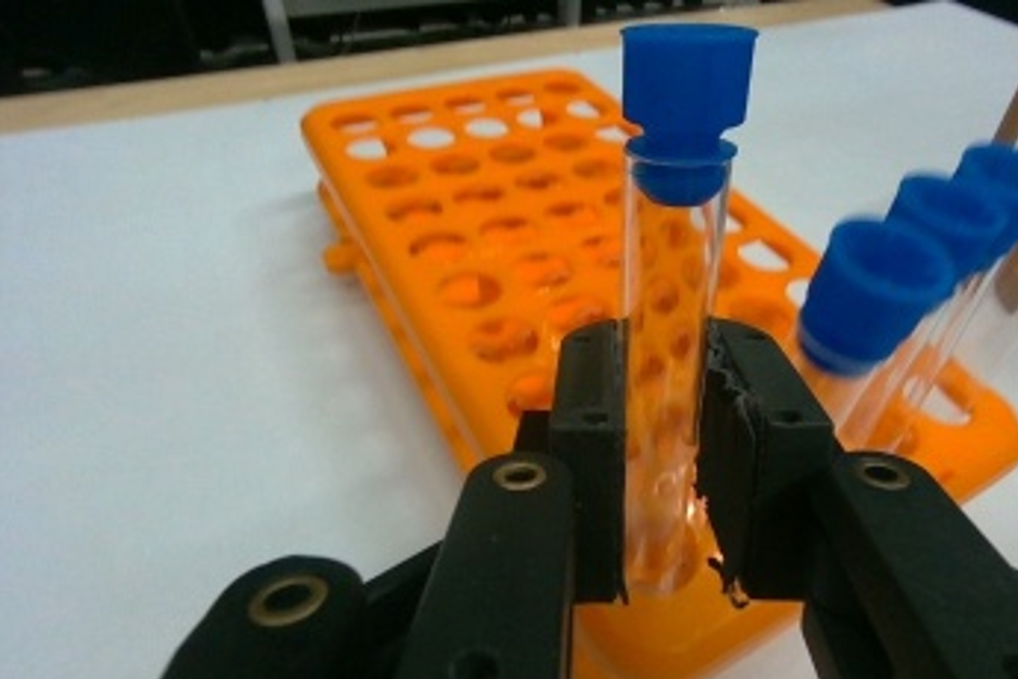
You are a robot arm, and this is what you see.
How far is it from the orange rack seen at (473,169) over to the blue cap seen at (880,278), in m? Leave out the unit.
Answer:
0.177
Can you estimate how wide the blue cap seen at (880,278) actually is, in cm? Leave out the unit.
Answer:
1.5
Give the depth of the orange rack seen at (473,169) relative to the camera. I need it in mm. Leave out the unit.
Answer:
232
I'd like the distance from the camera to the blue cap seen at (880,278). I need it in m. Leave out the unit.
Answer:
0.087
